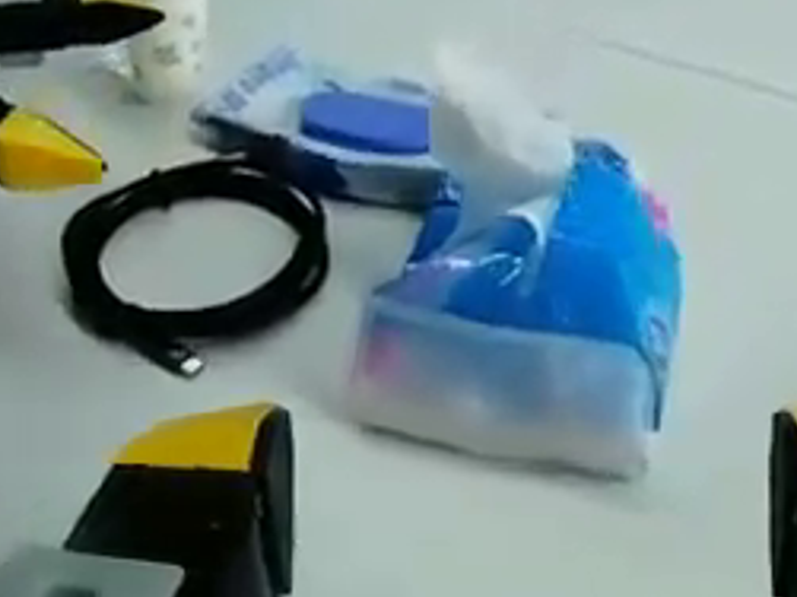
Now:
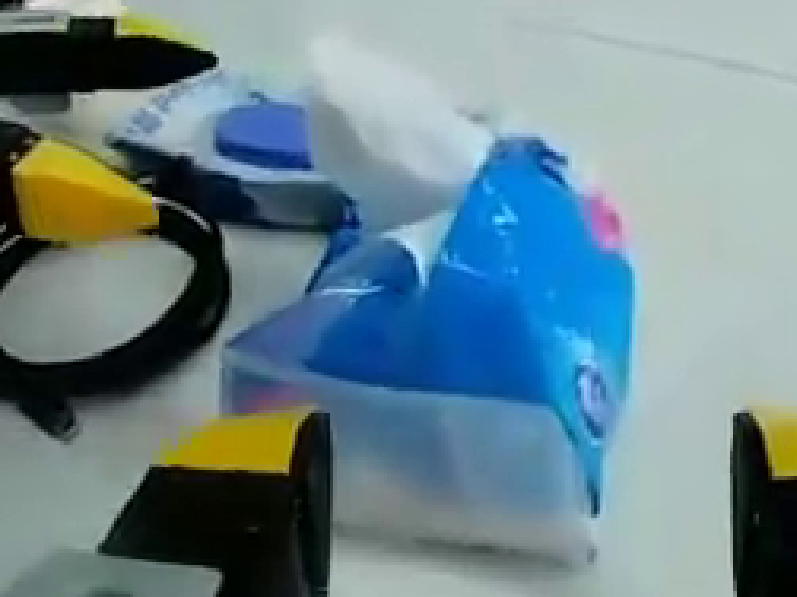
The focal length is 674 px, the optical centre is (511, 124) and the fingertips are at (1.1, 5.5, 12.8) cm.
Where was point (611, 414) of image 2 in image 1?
[672, 357]
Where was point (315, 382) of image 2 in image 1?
[448, 324]
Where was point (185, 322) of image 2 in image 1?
[294, 280]
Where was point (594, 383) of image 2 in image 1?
[660, 332]
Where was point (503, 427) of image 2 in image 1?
[594, 360]
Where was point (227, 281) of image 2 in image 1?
[325, 246]
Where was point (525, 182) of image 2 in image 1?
[600, 176]
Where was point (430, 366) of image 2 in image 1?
[545, 313]
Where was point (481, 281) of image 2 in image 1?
[583, 249]
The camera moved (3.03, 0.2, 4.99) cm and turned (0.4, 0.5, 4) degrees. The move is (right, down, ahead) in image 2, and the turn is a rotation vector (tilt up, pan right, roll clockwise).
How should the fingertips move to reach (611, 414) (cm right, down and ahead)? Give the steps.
Match in image 1: (672, 357)
Lens distortion: too large to triangulate
Depth by eye ≈ 15.1 cm
Right of the camera ≈ 2.4 cm
Down from the camera ≈ 7.0 cm
Offset = (right, down, depth) - fingertips = (2.4, 7.0, 15.1) - (1.1, 5.5, 12.8) = (1.3, 1.5, 2.3) cm
Would the fingertips close on that exact spot? no
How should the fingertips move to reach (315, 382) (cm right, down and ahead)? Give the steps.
Match in image 1: (448, 324)
Lens distortion: too large to triangulate
Depth by eye ≈ 14.9 cm
Right of the camera ≈ -4.7 cm
Down from the camera ≈ 6.2 cm
Offset = (right, down, depth) - fingertips = (-4.7, 6.2, 14.9) - (1.1, 5.5, 12.8) = (-5.8, 0.7, 2.1) cm
Would the fingertips close on that exact spot? no
